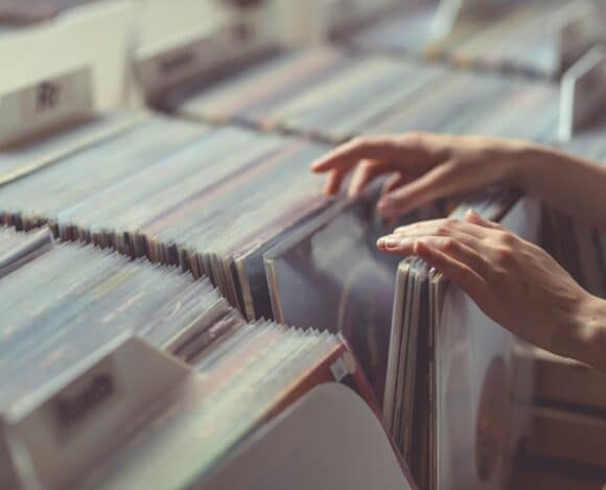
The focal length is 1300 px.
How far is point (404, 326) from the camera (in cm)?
136.4
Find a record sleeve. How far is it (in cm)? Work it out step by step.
Pixel: (340, 281)
Edge pixels: (319, 216), (381, 402)
Size in the image = sqrt((381 - 319)**2 + (402 - 216)**2) = 196 px
Actual size ~ 23.0 cm
Depth = focal length * actual size / size in the image = 1300 * 23.0 / 196 = 152.6 cm
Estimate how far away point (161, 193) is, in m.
1.551
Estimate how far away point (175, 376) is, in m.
1.211
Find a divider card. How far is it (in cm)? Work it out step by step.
Pixel: (199, 52)
Edge pixels: (138, 76), (260, 29)
Size in the image = sqrt((260 - 138)**2 + (76 - 29)**2) = 131 px
Actual size ~ 20.1 cm
Depth = focal length * actual size / size in the image = 1300 * 20.1 / 131 = 199.5 cm
